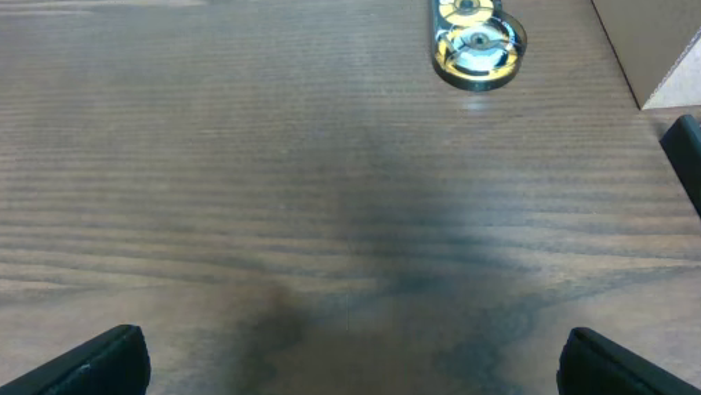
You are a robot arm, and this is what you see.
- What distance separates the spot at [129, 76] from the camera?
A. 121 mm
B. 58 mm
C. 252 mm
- C
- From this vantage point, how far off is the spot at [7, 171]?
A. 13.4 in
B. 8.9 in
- B
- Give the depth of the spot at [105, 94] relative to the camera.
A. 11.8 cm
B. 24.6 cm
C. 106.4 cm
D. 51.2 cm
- B
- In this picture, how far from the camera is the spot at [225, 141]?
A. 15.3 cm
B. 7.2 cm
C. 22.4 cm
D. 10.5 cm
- C
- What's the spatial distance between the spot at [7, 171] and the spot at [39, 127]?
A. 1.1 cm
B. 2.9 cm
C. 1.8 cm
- B
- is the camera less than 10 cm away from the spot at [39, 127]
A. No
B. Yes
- A
